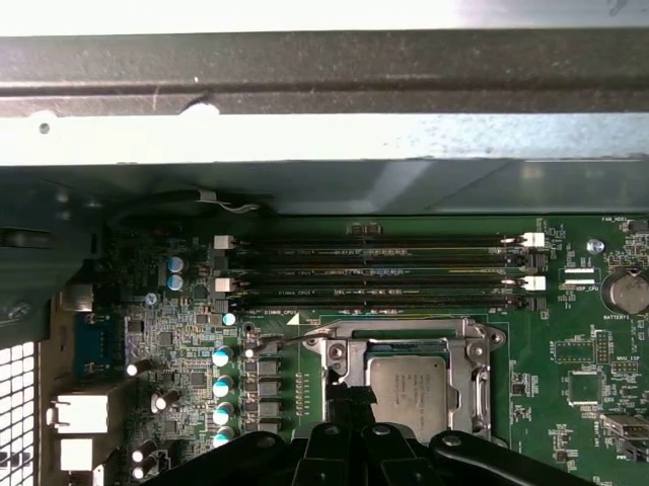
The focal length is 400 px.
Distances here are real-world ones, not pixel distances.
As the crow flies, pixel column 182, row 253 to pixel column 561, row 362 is 8.0 in.
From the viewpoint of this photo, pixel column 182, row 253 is 8.1 in away.
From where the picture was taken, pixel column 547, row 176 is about 4.8 in away.
